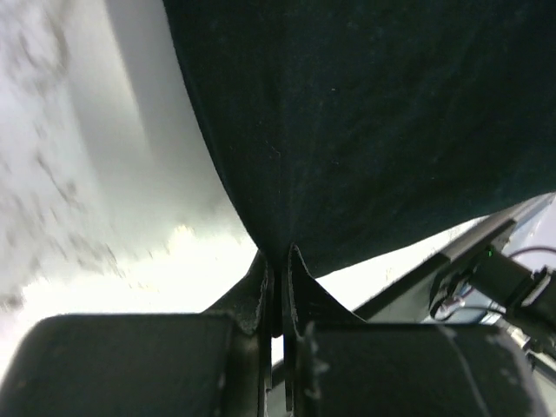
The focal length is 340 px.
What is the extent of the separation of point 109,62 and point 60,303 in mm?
92

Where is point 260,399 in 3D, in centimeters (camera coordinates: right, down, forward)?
(-0.5, 3.8, 6.7)

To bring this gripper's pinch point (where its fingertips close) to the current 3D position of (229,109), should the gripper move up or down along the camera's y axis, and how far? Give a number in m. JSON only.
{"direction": "up", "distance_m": 0.057}

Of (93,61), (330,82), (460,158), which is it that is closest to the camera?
(93,61)

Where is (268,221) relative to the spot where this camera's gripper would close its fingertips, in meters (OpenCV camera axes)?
(-0.005, -0.014, 0.003)

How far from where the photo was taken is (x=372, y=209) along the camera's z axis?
205 millimetres

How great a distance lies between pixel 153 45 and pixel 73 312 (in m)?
0.107

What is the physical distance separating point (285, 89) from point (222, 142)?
3.4 centimetres

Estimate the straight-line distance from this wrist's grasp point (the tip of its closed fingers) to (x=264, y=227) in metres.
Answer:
0.013

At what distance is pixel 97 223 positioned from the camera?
12.3cm

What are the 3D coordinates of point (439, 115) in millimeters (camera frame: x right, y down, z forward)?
(92, -55, 199)

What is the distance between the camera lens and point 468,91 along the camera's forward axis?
20.0cm

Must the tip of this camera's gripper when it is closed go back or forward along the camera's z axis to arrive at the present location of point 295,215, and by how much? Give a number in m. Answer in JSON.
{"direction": "forward", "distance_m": 0.025}

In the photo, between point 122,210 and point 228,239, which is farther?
point 228,239

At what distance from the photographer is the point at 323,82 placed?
0.481 ft

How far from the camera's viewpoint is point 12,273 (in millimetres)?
113

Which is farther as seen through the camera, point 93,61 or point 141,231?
point 141,231

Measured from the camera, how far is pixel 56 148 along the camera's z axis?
0.336 ft

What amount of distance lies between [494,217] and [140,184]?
0.480 metres

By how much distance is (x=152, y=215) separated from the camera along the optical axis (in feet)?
0.442

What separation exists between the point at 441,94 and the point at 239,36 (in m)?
0.127

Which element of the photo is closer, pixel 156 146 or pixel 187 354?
pixel 187 354

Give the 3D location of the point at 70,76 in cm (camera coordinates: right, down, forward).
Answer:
(-6.0, -3.8, 9.5)

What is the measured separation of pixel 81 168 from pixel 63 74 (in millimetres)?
29

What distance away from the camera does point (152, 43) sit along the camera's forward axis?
0.103 m

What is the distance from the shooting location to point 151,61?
0.347ft

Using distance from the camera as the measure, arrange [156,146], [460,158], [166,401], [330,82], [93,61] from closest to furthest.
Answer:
[166,401] → [93,61] → [156,146] → [330,82] → [460,158]
